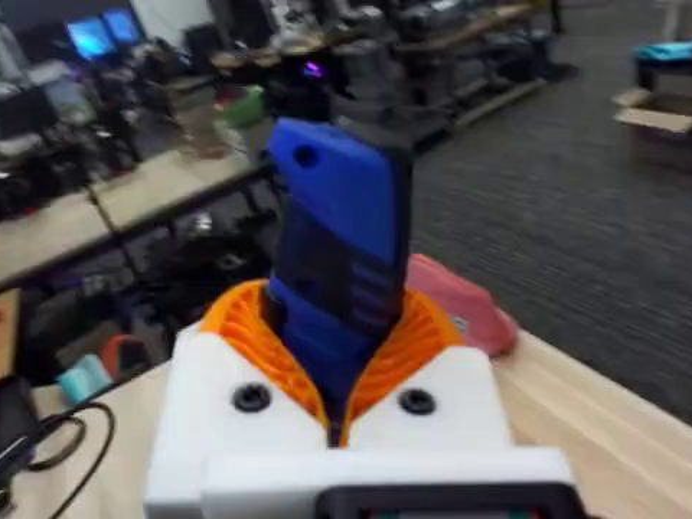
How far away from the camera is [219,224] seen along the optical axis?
9.238ft

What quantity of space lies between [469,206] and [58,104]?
330.0cm

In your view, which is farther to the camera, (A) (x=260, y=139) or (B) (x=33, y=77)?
(B) (x=33, y=77)

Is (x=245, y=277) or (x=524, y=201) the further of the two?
(x=524, y=201)

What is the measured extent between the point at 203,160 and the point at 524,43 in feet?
11.854

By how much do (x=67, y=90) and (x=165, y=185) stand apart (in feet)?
9.491

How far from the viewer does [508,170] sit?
11.843 ft

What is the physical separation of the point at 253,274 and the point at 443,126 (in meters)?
2.397

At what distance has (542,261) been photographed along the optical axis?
263.8 cm

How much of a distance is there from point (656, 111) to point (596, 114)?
37.18 inches

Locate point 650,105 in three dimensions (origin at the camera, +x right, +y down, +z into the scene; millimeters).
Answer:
(1817, -920, 3222)

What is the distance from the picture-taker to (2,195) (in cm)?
233.4

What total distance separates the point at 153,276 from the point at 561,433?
2478 mm

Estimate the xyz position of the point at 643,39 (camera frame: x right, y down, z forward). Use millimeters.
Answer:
(2873, -2132, 5205)

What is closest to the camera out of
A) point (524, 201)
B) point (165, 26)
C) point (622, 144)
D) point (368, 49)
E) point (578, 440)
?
point (578, 440)

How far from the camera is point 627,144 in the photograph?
3.474 m

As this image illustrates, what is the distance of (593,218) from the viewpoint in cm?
284.7

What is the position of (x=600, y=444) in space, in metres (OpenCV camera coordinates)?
(0.283, 0.207, 0.605)

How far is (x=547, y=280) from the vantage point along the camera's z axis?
250.8cm

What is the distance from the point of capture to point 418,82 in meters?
4.187

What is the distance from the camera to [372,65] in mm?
3877

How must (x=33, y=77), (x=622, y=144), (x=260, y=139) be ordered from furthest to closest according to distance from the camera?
(x=33, y=77) → (x=622, y=144) → (x=260, y=139)

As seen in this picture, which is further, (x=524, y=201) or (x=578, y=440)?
(x=524, y=201)
